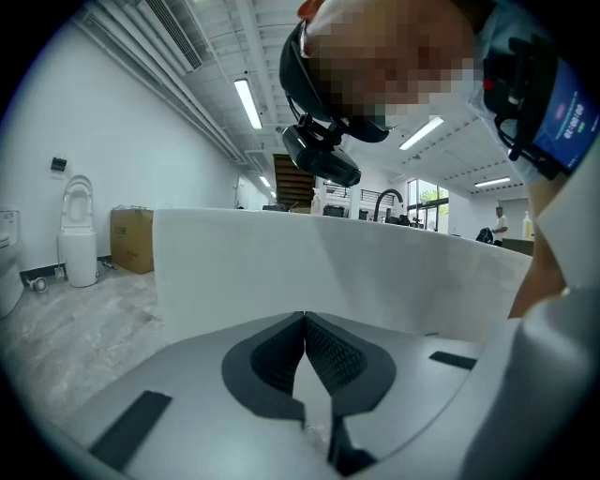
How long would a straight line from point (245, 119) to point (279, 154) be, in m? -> 1.43
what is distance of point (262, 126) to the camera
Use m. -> 2.29
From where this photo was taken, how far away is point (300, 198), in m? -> 5.06
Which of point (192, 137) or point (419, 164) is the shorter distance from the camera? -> point (192, 137)
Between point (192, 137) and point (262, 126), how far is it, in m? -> 1.47
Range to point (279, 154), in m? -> 3.71
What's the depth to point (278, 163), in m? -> 4.04
